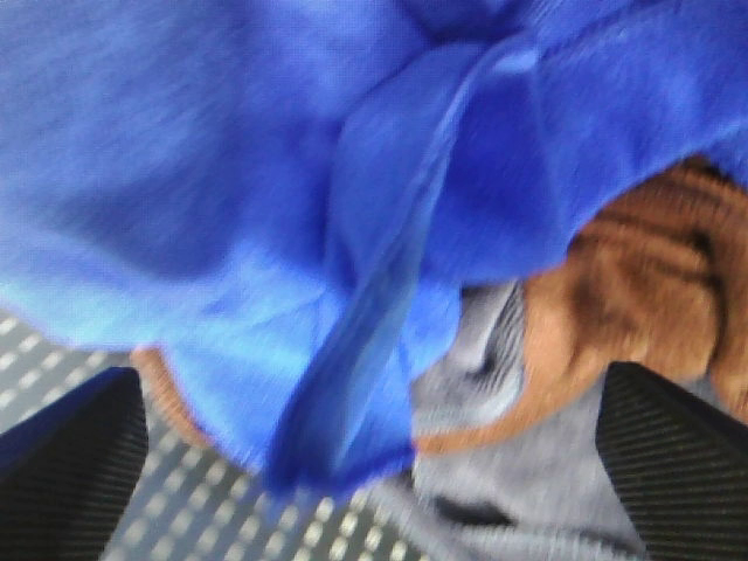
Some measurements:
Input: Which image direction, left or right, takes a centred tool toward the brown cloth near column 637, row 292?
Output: right
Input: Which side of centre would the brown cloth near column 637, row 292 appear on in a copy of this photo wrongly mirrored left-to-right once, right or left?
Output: left
